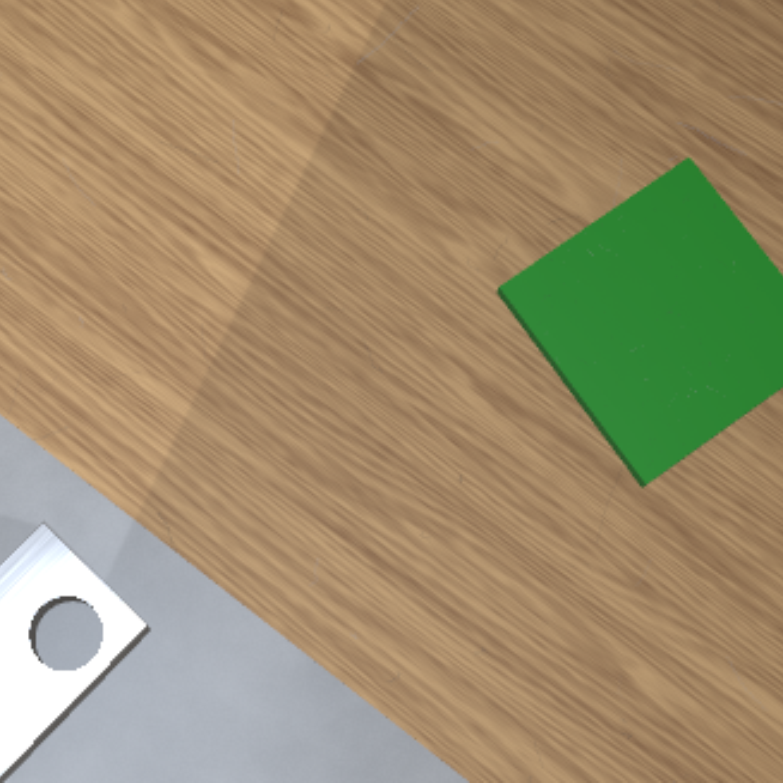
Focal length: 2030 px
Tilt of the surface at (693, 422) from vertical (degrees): 90 deg
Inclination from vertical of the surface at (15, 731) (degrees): 90 deg
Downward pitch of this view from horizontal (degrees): 78 deg
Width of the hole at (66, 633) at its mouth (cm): 2.5 centimetres
